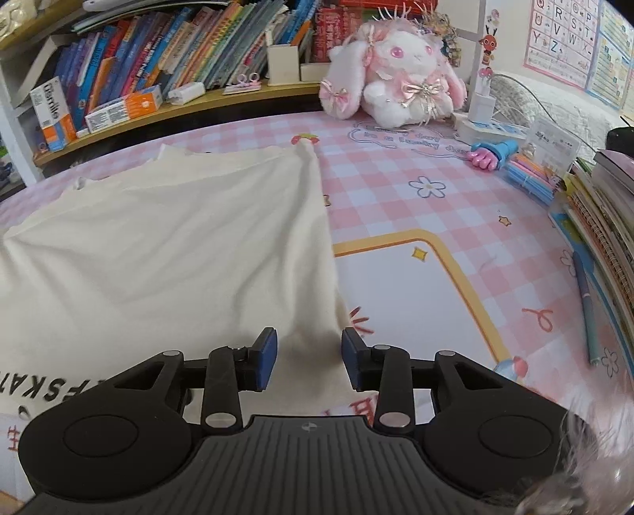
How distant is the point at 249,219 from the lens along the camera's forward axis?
258 mm

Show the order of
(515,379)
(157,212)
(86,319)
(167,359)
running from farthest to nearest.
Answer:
(157,212) → (86,319) → (515,379) → (167,359)

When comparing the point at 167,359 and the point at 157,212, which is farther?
the point at 157,212

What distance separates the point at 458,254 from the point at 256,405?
20.2 cm

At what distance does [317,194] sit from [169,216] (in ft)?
0.481

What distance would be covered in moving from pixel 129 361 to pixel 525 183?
1.517 feet

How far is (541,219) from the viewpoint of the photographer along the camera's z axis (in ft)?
0.870

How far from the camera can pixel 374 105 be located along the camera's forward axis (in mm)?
373

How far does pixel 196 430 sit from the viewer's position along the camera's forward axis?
0.053 meters

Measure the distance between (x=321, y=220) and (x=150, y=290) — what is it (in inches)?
6.07

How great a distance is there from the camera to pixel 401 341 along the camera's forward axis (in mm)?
187

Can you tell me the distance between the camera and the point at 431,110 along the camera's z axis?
1.208 feet

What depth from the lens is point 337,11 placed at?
0.377 meters

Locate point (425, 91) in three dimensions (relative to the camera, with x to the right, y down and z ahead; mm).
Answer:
(177, -255, 358)

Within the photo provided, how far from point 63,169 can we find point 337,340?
2.099ft

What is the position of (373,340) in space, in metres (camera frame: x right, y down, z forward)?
(0.045, 0.051, 0.189)

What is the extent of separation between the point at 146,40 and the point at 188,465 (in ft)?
1.935

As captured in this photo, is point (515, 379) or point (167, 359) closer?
point (167, 359)

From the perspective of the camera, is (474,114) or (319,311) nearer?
(319,311)

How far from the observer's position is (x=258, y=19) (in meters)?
0.378

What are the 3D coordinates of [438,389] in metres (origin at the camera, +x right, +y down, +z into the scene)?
(0.039, 0.037, 0.075)

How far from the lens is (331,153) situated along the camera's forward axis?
347 millimetres

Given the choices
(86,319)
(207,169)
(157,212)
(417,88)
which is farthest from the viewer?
(417,88)
